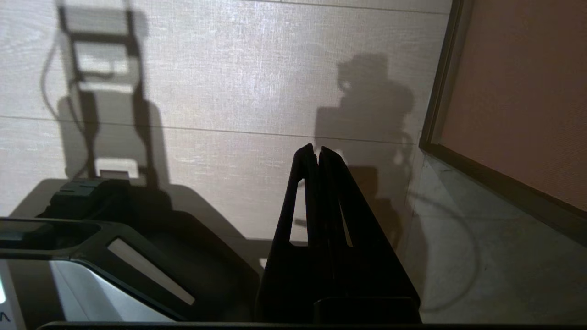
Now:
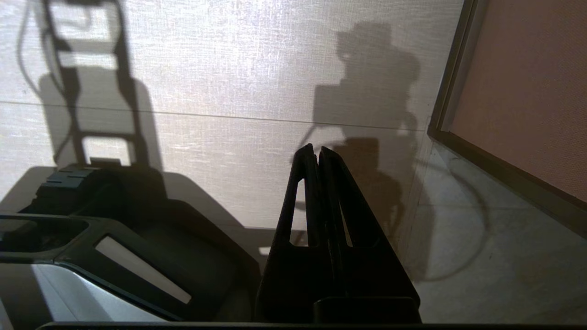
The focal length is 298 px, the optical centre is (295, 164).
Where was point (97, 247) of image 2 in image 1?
[109, 247]
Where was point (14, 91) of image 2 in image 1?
[34, 108]
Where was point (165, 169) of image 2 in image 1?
[171, 181]
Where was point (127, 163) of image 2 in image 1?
[135, 175]
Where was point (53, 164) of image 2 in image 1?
[64, 176]
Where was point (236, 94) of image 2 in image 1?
[240, 110]
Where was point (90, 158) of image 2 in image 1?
[100, 171]
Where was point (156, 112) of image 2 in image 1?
[164, 127]
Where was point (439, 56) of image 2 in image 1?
[426, 75]
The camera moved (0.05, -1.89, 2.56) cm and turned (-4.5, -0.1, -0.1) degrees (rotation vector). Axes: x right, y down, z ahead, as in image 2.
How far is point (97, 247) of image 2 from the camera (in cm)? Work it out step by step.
In image 1: (109, 247)
Lens distortion: small
Without the rotation = (109, 247) rotated by (4.5, 0.1, 0.1) degrees = (113, 222)
Parallax in y = 222 - 247 = -25 px
Pixels from centre = 222 - 164 = 58 px
Depth = (focal length × move down - pixels from centre × move ahead) / parallax = (298 × (-1.89) - 58 × 2.56) / (-25) = (-563.22 - 148.48) / (-25) = -711.7 / (-25) = 28.5 cm
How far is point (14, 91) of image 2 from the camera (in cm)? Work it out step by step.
In image 1: (34, 108)
Lens distortion: small
Without the rotation = (34, 108) rotated by (4.5, 0.1, 0.1) degrees = (30, 83)
Parallax in x = 30 - 14 = 16 px
Pixels from centre = 30 - 295 = -265 px
Depth = (focal length × move right - pixels from centre × move ahead) / parallax = (298 × 0.05 - (-265) × 2.56) / 16 = (14.9 - (-678.4)) / 16 = 693.3 / 16 = 43.3 cm
